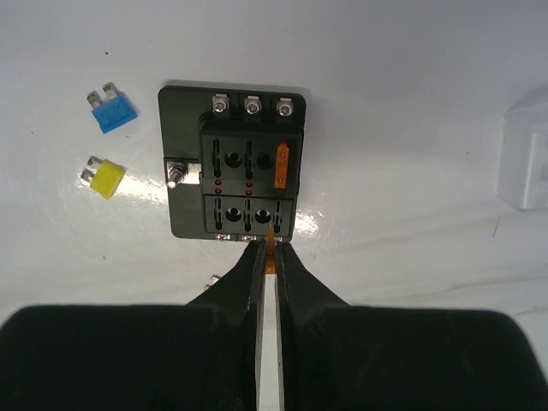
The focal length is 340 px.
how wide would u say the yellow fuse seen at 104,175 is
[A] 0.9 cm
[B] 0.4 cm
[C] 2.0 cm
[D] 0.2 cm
C
